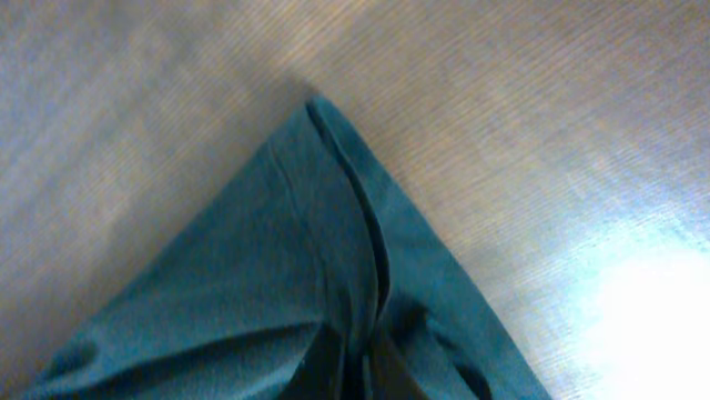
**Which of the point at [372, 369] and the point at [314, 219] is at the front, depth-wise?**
It looks like the point at [372, 369] is nearer.

